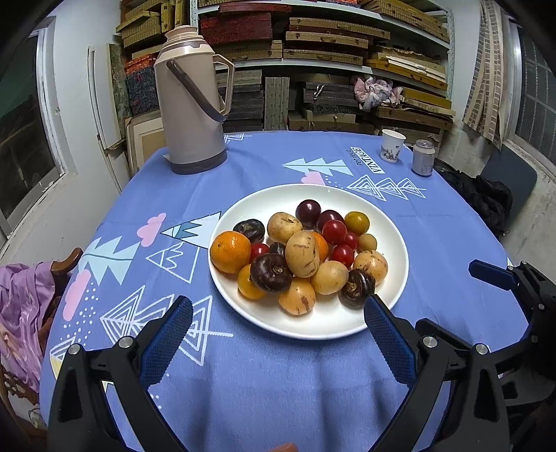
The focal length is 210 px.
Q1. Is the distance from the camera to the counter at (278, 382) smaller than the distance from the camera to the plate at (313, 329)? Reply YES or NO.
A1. YES

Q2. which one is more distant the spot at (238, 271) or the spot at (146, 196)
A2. spot at (146, 196)

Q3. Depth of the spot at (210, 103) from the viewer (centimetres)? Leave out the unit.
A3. 40.7

